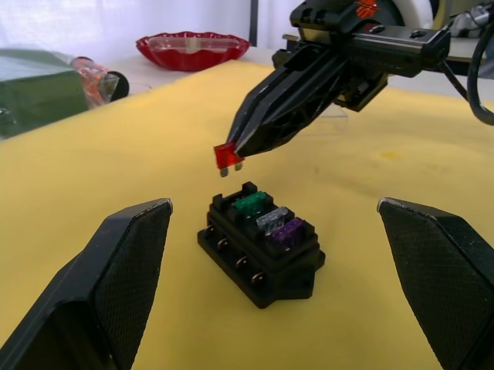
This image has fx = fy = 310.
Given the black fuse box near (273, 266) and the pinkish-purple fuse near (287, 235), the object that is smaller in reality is the pinkish-purple fuse.
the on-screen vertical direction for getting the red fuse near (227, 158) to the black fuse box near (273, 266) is down
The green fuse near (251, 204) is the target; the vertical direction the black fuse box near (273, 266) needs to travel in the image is up.
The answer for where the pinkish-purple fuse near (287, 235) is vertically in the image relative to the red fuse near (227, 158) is down.
